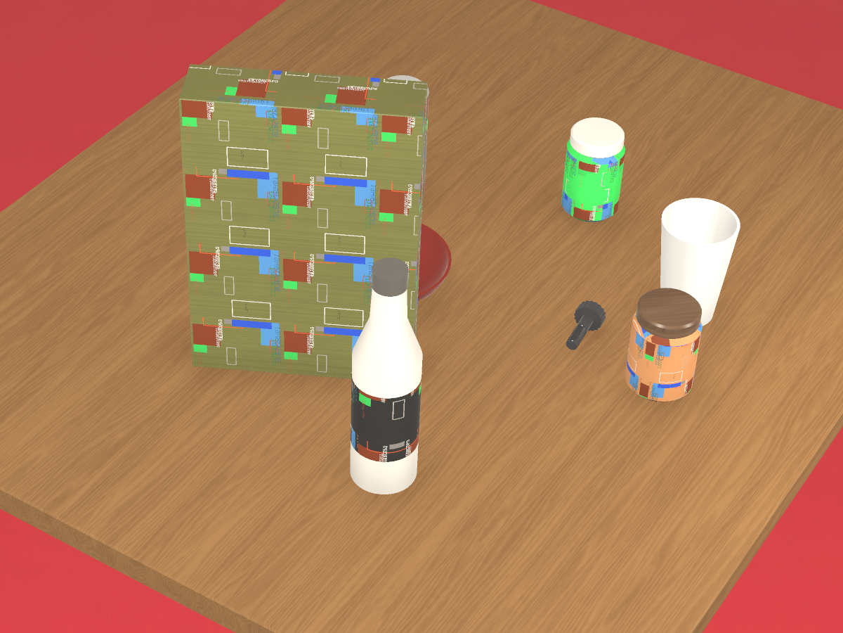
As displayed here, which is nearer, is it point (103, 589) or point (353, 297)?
point (353, 297)

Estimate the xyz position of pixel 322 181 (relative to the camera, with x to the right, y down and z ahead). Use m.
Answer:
(-0.086, -0.117, 1.707)

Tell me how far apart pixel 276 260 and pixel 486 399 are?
240 millimetres

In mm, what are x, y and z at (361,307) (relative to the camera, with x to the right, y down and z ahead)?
(-55, -8, 1795)

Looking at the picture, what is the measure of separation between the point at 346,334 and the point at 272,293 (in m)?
0.080

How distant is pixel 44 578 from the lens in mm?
2755

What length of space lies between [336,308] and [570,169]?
352 millimetres

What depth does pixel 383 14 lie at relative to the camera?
2.353 m

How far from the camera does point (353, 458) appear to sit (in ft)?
5.683

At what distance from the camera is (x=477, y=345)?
74.66 inches

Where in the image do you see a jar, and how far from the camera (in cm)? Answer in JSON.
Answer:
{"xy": [593, 169], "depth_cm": 200.3}

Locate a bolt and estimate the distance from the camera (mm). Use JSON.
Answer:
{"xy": [586, 322], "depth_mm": 1898}

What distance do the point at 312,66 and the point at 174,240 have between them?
0.355 m

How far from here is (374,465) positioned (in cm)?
171.7

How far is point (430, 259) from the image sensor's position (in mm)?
1972

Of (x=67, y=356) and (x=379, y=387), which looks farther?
(x=67, y=356)

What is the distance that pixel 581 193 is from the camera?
2026 millimetres

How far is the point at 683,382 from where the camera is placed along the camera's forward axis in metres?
1.829
